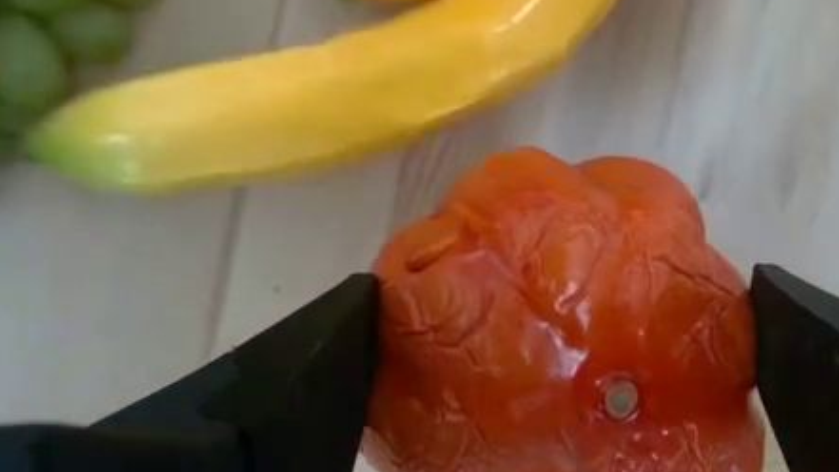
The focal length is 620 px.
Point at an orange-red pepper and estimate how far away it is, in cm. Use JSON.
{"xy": [565, 339], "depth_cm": 9.0}
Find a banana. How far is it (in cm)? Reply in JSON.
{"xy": [352, 58], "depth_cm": 15.3}
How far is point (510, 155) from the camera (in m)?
0.113
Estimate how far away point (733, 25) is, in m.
0.194
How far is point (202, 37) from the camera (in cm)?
18.2
